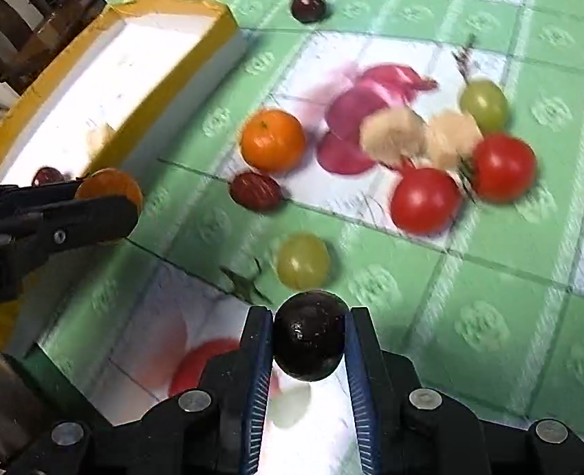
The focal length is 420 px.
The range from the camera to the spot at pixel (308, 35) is 288 mm.
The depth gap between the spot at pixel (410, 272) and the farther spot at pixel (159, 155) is 93 mm.
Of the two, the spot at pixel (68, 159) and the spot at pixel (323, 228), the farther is the spot at pixel (68, 159).
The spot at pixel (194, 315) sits 216 mm from the camera.
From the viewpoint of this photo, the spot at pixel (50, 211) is 143 mm away.
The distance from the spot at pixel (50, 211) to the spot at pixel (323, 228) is 129 mm.
